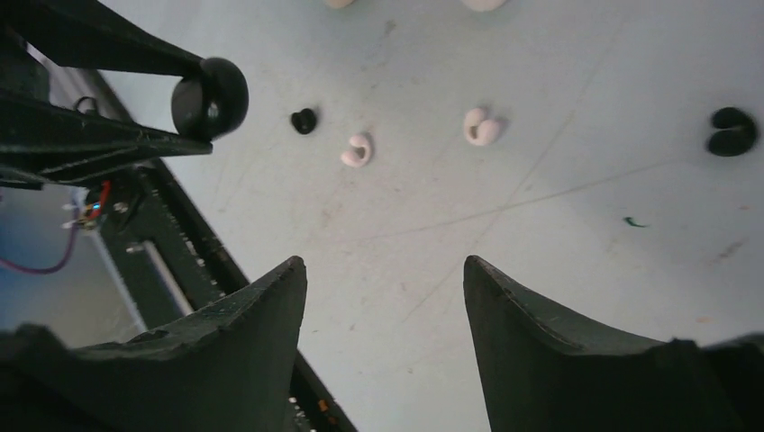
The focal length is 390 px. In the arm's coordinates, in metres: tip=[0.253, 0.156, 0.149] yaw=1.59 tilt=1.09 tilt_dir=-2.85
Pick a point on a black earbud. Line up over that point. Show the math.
Black earbud: at (733, 141)
Going straight down, the gripper lands at: (480, 265)
Gap right in the picture ≈ 0.142 m
Gap up in the picture ≈ 0.063 m
Picture right, in the arm's axes = (cos(yaw), sin(yaw)) = (cos(1.59), sin(1.59)) = (-0.019, 1.000)
Picture up, in the arm's axes = (-sin(yaw), cos(yaw)) = (-1.000, -0.019)
Move = gap right * picture right + gap up * picture up = 0.142 * (-0.019, 1.000) + 0.063 * (-1.000, -0.019) = (-0.066, 0.141) m
Target = tip + move = (0.253, 0.156) + (-0.066, 0.141) = (0.187, 0.297) m
Distance to move = sqrt((-0.066)^2 + 0.141^2) = 0.156 m
Already lined up (within 0.02 m)? 0.156 >= 0.02, so no
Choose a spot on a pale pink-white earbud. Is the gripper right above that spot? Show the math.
Pale pink-white earbud: at (357, 157)
Going straight down, the gripper lands at: (480, 265)
Gap right in the picture ≈ -0.095 m
Gap up in the picture ≈ 0.091 m
Picture right, in the arm's axes = (cos(yaw), sin(yaw)) = (cos(1.59), sin(1.59)) = (-0.019, 1.000)
Picture up, in the arm's axes = (-sin(yaw), cos(yaw)) = (-1.000, -0.019)
Move = gap right * picture right + gap up * picture up = -0.095 * (-0.019, 1.000) + 0.091 * (-1.000, -0.019) = (-0.089, -0.097) m
Target = tip + move = (0.253, 0.156) + (-0.089, -0.097) = (0.164, 0.059) m
Distance to move = sqrt((-0.089)^2 + (-0.097)^2) = 0.132 m
Lined up (within 0.02 m)? 0.132 >= 0.02, so no
